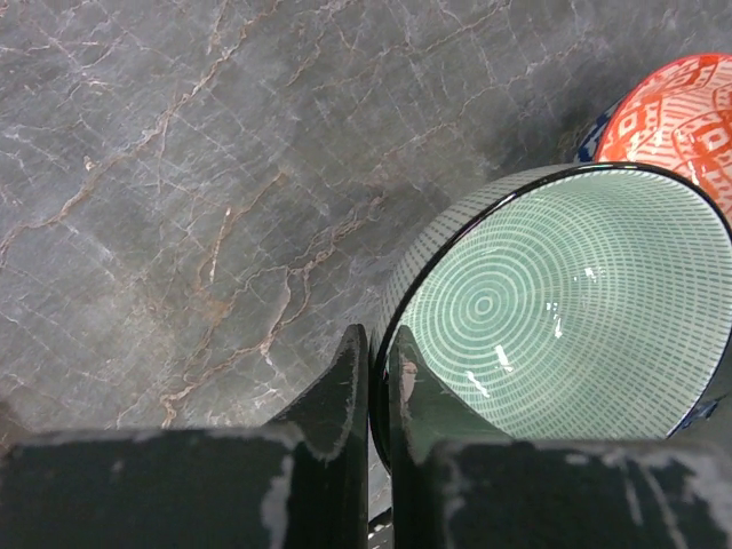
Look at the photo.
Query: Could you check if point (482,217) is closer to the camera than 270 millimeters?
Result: Yep
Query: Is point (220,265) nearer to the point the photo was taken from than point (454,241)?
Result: Nope
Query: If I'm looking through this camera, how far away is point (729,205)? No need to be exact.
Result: 242 millimeters
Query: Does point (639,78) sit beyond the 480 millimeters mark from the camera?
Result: Nope
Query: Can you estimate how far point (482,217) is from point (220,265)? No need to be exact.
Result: 141 millimeters
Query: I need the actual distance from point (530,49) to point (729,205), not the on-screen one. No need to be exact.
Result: 129 millimeters
